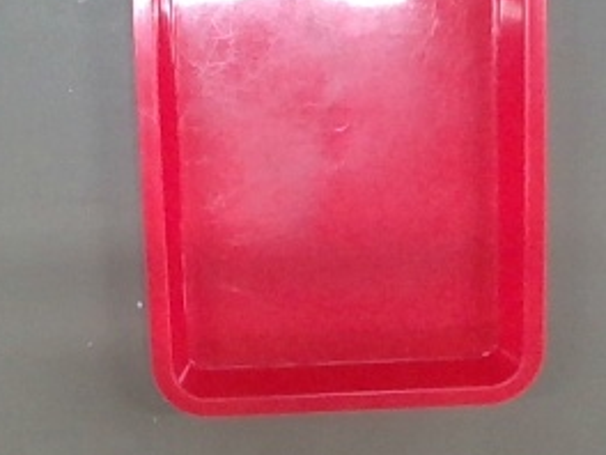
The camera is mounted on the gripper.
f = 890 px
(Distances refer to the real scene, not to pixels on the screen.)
straight-line distance point (425, 125) to point (219, 279) = 18 cm.
point-to-point distance point (363, 28)–point (212, 189) = 15 cm.
plain red tray position in the image = (340, 168)
sensor-to-tape near (338, 407) distance = Can't see any tape.
